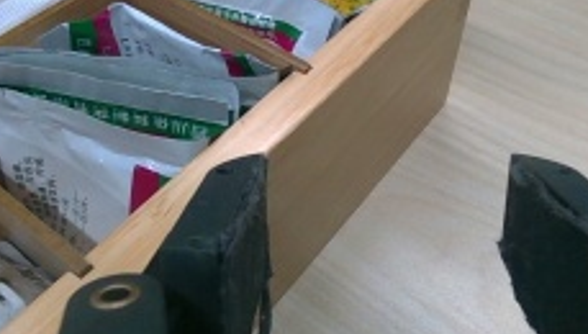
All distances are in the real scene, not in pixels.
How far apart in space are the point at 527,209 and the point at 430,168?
0.129 meters

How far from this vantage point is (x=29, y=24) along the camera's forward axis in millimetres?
156

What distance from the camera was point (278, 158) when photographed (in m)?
0.133

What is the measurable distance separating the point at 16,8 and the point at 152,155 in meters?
0.069

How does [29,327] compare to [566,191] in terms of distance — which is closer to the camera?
[566,191]

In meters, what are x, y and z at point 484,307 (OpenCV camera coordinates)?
(0.063, 0.046, 0.180)

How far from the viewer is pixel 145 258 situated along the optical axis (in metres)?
0.112

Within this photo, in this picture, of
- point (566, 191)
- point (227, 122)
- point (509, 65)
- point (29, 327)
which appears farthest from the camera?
point (509, 65)

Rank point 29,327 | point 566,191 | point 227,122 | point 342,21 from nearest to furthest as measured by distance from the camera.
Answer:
1. point 566,191
2. point 29,327
3. point 227,122
4. point 342,21

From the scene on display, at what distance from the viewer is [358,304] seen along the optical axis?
0.183 metres

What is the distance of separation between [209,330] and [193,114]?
2.74 inches

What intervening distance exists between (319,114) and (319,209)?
43 mm

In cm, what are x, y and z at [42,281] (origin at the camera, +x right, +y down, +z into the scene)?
(-6.0, 2.7, 13.9)

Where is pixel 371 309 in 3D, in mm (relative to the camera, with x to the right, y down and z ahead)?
(26, 47, 182)

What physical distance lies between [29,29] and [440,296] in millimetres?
147

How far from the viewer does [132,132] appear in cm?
13.3

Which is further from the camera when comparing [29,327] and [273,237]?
[273,237]

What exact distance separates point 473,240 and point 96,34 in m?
0.139

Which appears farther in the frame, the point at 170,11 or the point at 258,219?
the point at 170,11

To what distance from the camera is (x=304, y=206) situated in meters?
0.162

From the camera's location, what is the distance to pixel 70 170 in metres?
0.142

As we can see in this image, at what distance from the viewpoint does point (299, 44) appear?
0.518ft

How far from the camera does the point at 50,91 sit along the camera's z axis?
13.8cm
